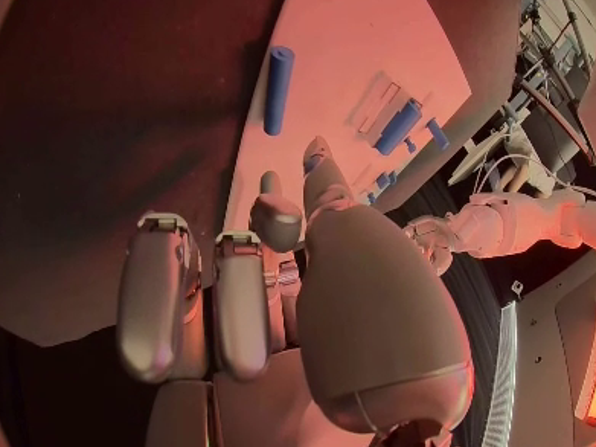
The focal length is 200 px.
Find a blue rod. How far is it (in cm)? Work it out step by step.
Position in the image: (279, 90)
Opposite edges: (273, 135), (283, 46)
Size in pixels = sqrt((283 - 273)^2 + (135 - 46)^2) = 90 px
True size ≈ 4.9 cm
Distance = focal length * true size / size in pixels = 200 * 4.9 / 90 = 10.9 cm
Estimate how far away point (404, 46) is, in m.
0.14
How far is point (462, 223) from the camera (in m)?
0.35
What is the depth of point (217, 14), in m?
0.07
